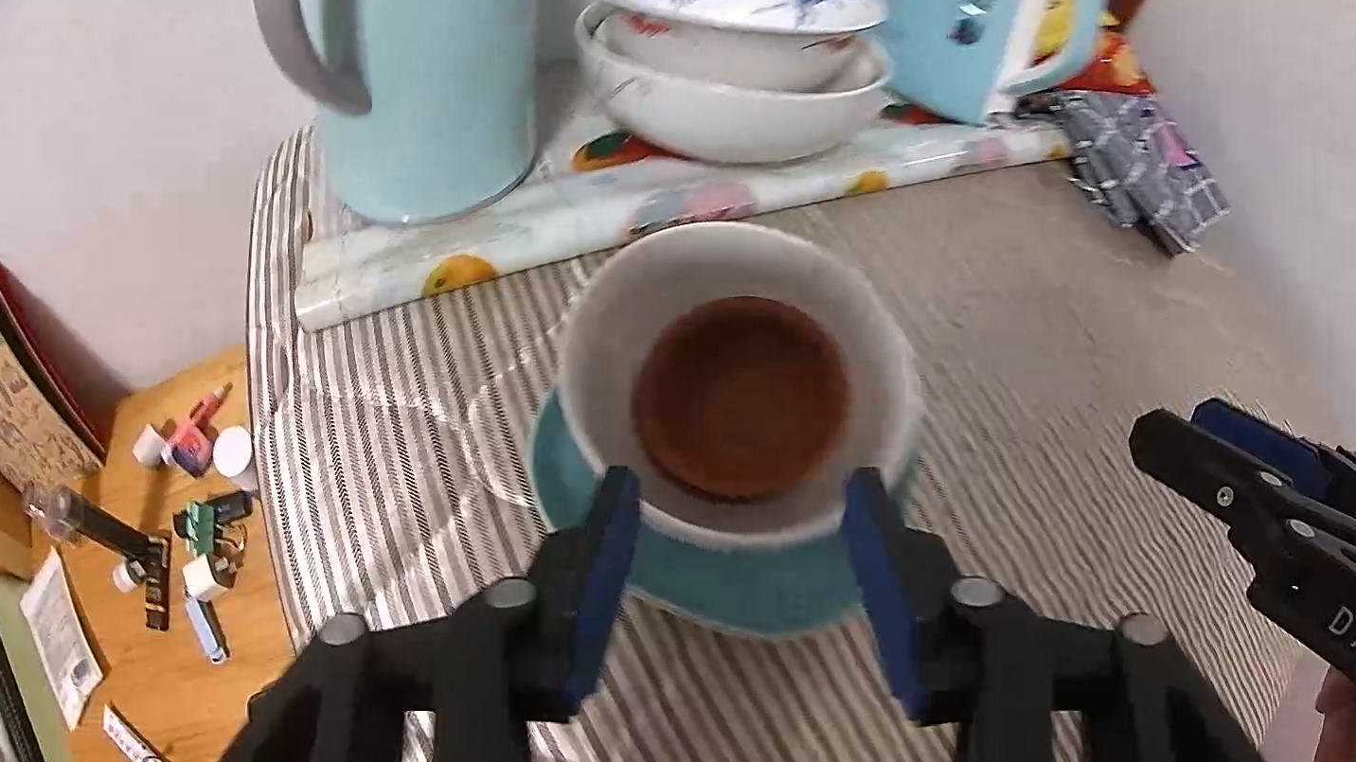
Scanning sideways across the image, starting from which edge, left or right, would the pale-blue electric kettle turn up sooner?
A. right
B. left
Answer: A.
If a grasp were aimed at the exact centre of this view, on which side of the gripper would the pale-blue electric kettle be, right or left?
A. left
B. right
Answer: B.
